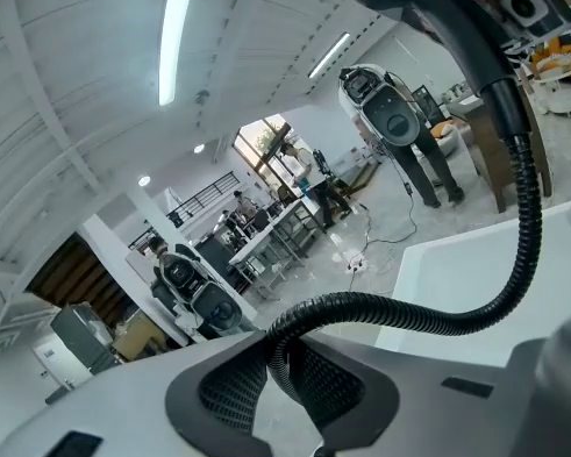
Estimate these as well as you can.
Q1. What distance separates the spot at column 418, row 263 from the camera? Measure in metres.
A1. 0.518 m

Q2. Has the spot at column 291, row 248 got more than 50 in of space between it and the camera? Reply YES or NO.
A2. YES

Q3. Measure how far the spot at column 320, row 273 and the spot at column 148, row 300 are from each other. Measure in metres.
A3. 2.474 m

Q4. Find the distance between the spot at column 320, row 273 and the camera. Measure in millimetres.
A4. 2167 mm

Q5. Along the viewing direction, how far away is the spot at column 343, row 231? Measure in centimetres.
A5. 273.3 cm

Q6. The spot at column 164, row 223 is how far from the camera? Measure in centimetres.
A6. 205.8 cm

